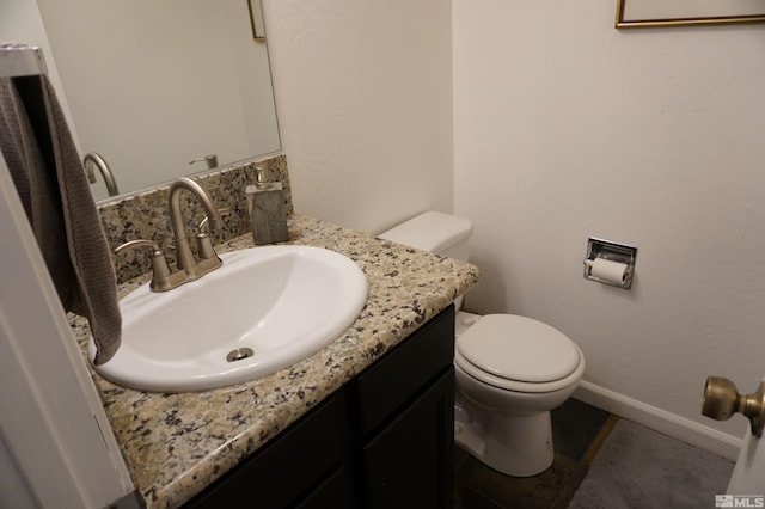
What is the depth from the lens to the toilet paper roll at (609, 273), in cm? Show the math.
Edge pixels: (590, 265), (629, 273)
True span across the view ≈ 12.9 cm
Span in the image = √((629 − 590)² + (273 − 265)²) = 40 px
Focal length ≈ 480 px
Depth = focal length × true span ÷ span in the image = 480 × 12.9 ÷ 40 = 154.8 cm
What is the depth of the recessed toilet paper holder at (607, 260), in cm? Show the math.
Edge pixels: (583, 260), (635, 271)
True span across the view ≈ 17.6 cm
Span in the image = √((635 − 583)² + (271 − 260)²) = 53 px
Depth = focal length × true span ÷ span in the image = 480 × 17.6 ÷ 53 = 159.4 cm
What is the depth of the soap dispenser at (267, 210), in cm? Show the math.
Edge pixels: (260, 165), (272, 244)
True span across the view ≈ 18.8 cm
Span in the image = √((272 − 260)² + (244 − 165)²) = 80 px
Depth = focal length × true span ÷ span in the image = 480 × 18.8 ÷ 80 = 112.8 cm
